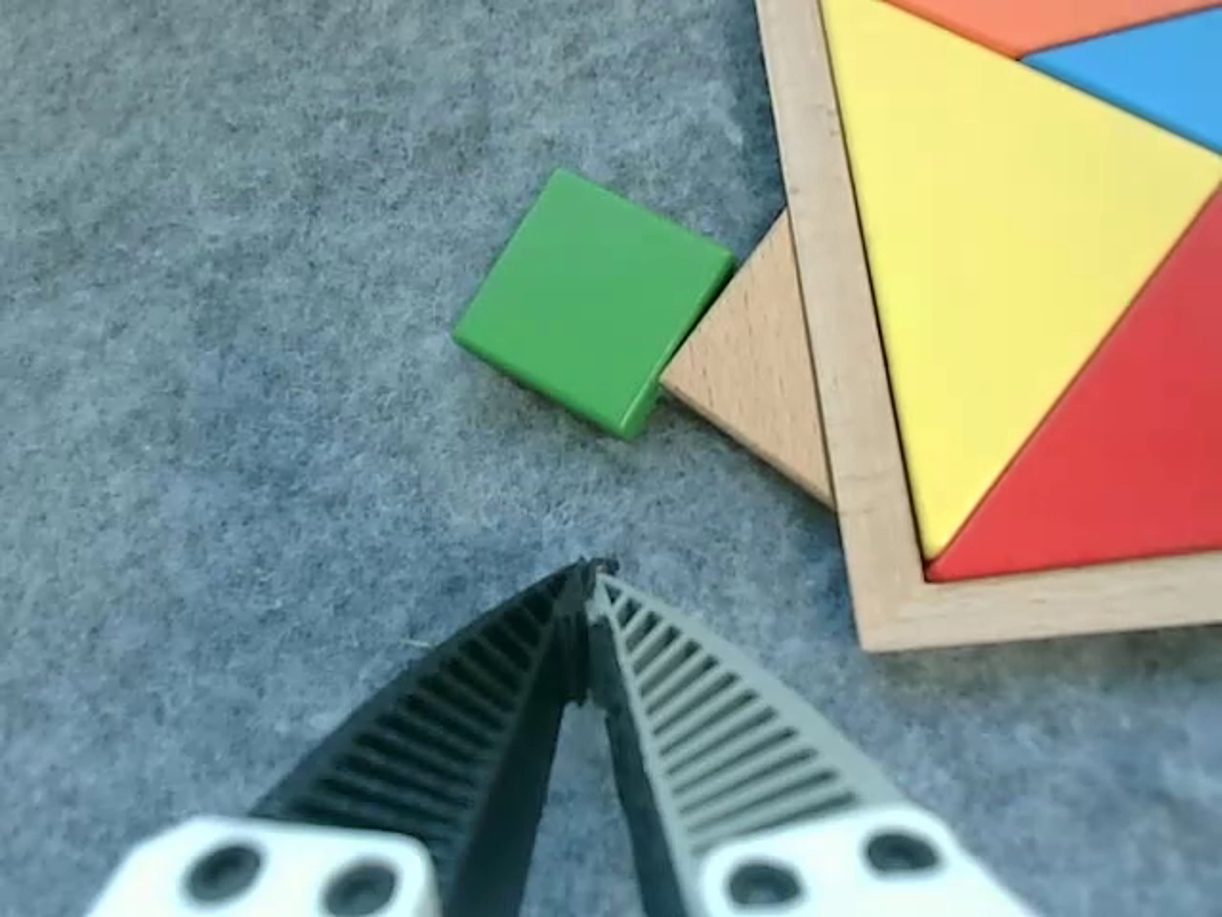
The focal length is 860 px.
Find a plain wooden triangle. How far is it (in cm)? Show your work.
Pixel: (755, 363)
Opposite edges: (661, 382), (810, 358)
Apparent size = √((810 − 661)² + (382 − 358)²) = 151 px
Real size ≈ 2.4 cm
Distance = focal length × real size / apparent size = 860 × 2.4 / 151 = 13.7 cm
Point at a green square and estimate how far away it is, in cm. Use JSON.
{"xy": [596, 300], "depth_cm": 14.5}
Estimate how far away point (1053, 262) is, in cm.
12.6
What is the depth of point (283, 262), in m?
0.177
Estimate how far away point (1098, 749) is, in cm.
12.4
